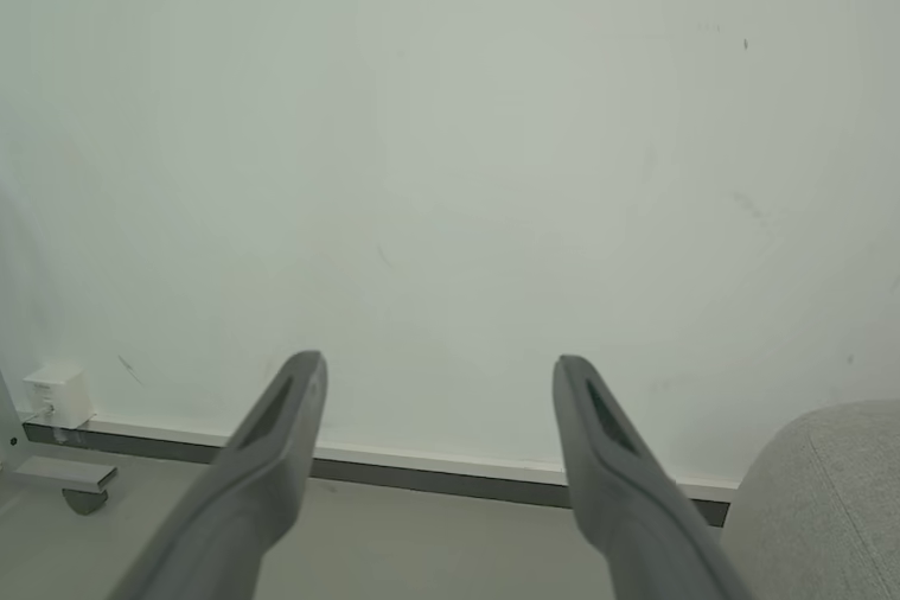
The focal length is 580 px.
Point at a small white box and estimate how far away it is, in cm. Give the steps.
Position in the image: (61, 396)
Opposite edges: (50, 366), (67, 427)
Size in the image = √((67 - 50)² + (427 - 366)²) = 63 px
Physical size ≈ 10.7 cm
Distance = focal length × physical size / size in the image = 580 × 10.7 / 63 = 98.5 cm
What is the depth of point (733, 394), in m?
0.70
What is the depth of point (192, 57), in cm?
70.3
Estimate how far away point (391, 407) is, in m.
0.84
